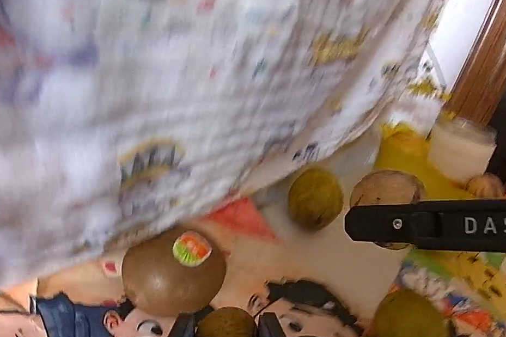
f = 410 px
Because of the printed white cloth at (42, 55), which side of the frame is the risky lane, left or right?
[a] left
[b] right

a

Suppose a half-photo thumbnail must include the small brown fruit at (175, 271). Which half, right or left, should it show?
[a] left
[b] right

a

Which side of centre would the small brown fruit at (175, 271) appear on in a copy of this photo wrongly mirrored left-to-right twice, left or right?
[a] left
[b] right

a

